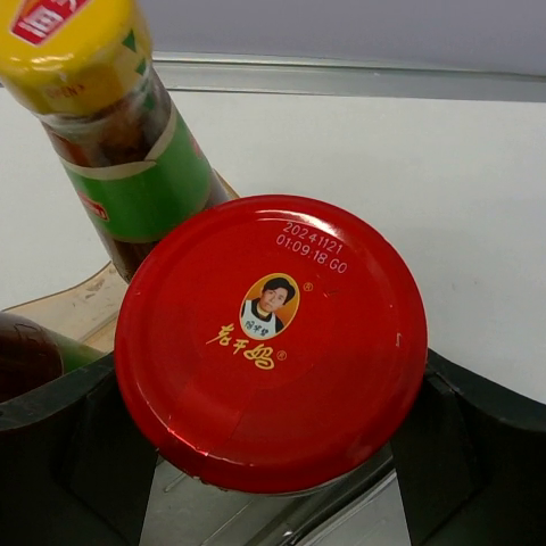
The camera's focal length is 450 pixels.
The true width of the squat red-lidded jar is 0.062 m.
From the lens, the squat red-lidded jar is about 0.088 m away.
